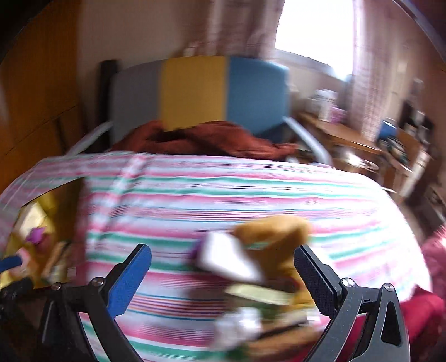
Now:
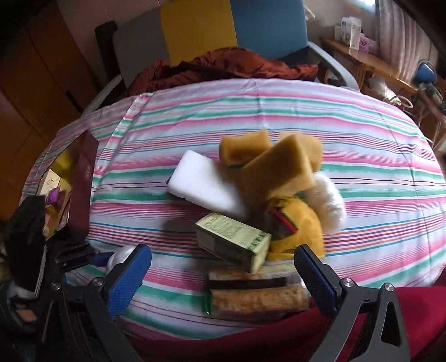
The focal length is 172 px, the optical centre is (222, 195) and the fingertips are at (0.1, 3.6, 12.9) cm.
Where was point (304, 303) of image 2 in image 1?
[314, 334]
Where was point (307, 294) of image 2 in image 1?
[315, 328]
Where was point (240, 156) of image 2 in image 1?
[261, 238]
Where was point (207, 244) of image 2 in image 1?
[241, 307]
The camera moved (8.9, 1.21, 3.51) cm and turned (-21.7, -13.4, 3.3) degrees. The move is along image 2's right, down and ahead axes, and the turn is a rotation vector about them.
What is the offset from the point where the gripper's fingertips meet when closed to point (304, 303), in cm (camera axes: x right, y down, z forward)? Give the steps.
Same point in image 1: (314, 334)
Lens distortion: too large to triangulate
Depth ~ 12.7 cm
Right of the camera ~ 7.9 cm
Down from the camera ~ 10.4 cm
From the fingertips = (right, down, depth) - fingertips = (7.9, 10.4, 12.7) - (0.1, 3.6, 12.9) = (7.8, 6.8, -0.2) cm
Between the fingers? no
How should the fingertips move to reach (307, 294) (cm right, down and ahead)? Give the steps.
Same point in image 1: (315, 328)
Lens distortion: too large to triangulate
Depth ~ 13.0 cm
Right of the camera ~ 8.2 cm
Down from the camera ~ 9.6 cm
From the fingertips = (right, down, depth) - fingertips = (8.2, 9.6, 13.0) - (0.1, 3.6, 12.9) = (8.1, 6.0, 0.1) cm
Between the fingers? no
